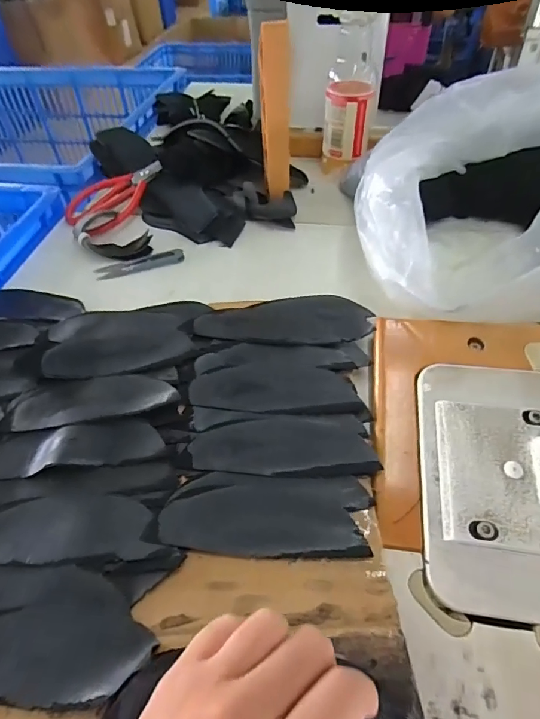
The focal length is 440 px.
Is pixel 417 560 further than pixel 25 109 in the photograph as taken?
No

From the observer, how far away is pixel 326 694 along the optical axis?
16.3 cm

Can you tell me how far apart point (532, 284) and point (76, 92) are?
1.067 metres

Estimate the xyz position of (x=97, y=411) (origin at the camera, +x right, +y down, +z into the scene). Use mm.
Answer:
(-142, 43, 360)

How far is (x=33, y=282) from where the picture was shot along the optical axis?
1.672 feet

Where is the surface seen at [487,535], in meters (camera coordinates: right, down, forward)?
(0.138, 0.112, 0.281)

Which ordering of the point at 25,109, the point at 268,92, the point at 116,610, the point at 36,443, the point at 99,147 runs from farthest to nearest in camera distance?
the point at 25,109, the point at 99,147, the point at 268,92, the point at 36,443, the point at 116,610

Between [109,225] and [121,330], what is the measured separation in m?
0.196

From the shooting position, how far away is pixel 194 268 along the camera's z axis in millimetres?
505

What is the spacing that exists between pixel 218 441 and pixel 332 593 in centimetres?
13.1

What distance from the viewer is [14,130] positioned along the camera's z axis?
1.118m

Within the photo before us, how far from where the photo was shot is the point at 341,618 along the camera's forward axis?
0.865 feet

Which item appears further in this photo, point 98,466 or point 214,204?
point 214,204

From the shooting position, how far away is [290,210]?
558 mm

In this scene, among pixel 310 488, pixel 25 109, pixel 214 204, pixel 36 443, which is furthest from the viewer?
pixel 25 109

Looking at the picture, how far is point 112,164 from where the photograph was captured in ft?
2.072

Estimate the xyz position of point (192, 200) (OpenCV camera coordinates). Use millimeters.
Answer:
(-97, -198, 544)

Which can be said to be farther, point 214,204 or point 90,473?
point 214,204

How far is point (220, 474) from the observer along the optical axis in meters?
0.322

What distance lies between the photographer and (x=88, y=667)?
249 mm

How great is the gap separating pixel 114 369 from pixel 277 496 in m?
0.185

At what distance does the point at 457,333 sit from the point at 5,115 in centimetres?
122.4

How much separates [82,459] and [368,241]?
32.1 centimetres
